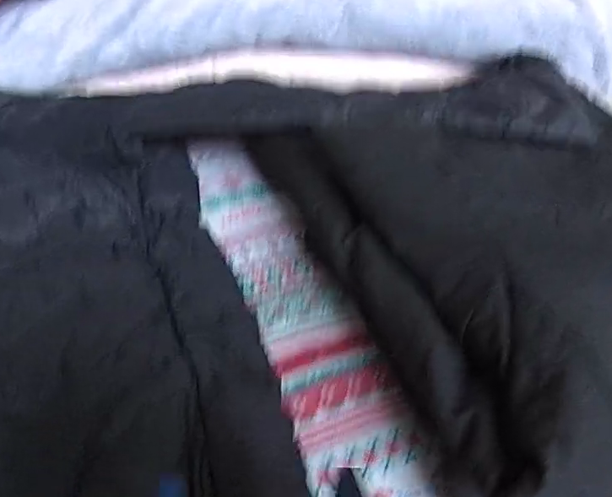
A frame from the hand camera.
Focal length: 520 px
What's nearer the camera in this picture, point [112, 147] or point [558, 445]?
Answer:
Point [558, 445]
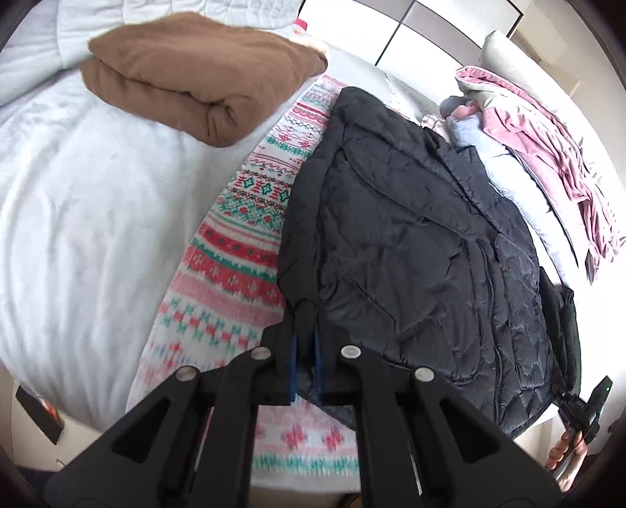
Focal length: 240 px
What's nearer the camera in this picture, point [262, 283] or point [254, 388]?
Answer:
Point [254, 388]
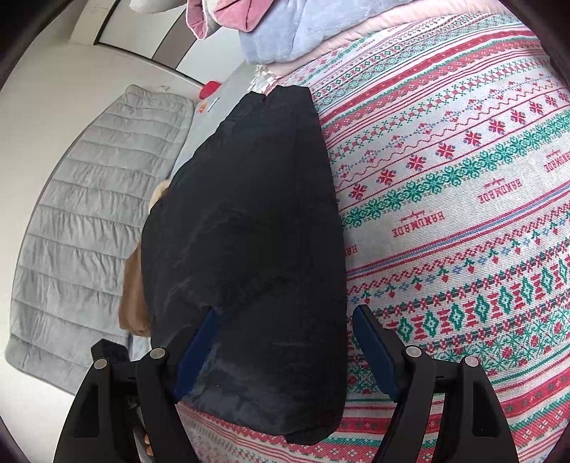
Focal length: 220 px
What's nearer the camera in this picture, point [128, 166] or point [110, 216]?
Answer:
Point [110, 216]
